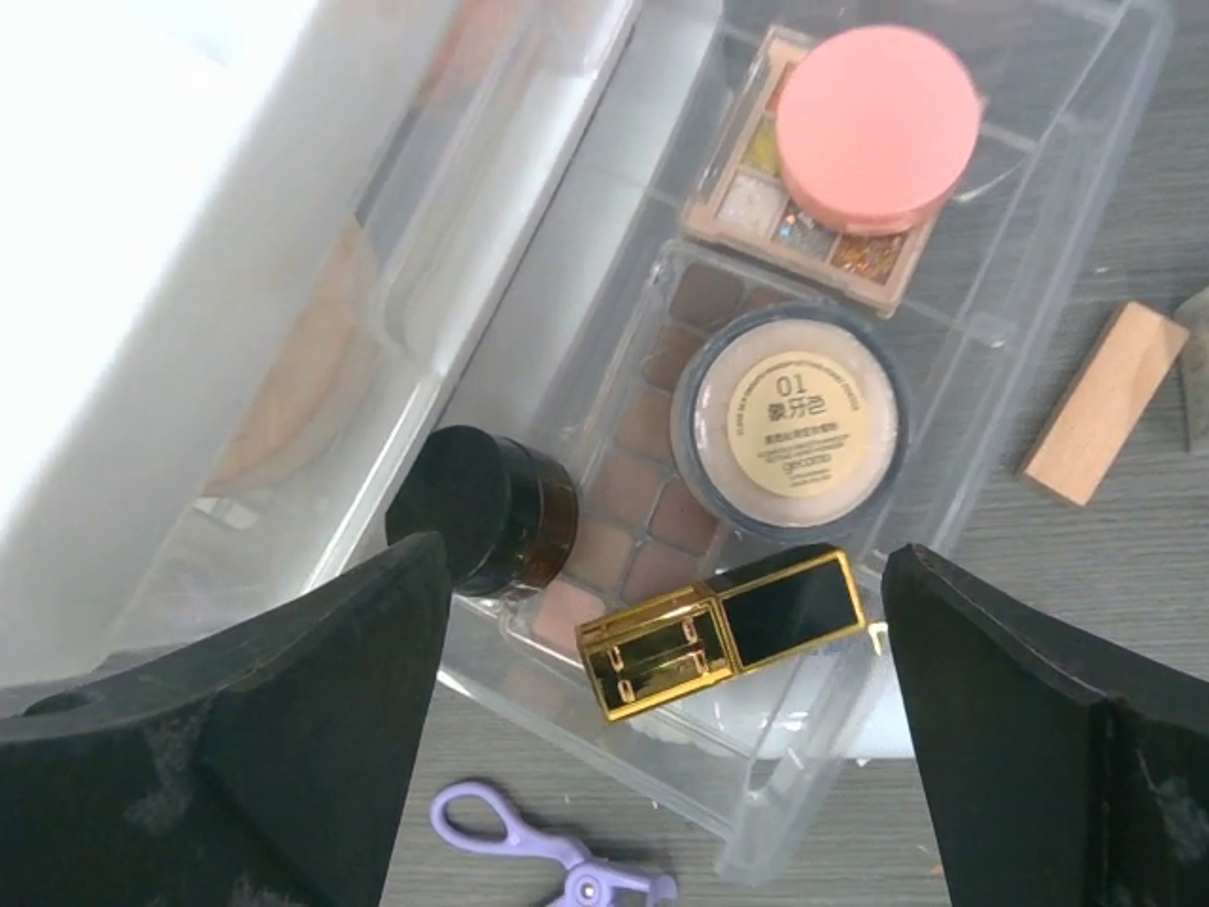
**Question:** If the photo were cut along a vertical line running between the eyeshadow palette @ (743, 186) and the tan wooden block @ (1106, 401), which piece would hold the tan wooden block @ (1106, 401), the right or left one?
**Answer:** Right.

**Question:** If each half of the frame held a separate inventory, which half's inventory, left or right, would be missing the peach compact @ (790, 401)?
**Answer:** Left.

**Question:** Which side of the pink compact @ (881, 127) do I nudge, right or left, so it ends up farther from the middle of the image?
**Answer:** Left.

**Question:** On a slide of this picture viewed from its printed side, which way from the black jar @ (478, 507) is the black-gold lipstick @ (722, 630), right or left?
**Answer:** Right.

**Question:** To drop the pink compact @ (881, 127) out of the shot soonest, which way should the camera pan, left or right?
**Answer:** Left.

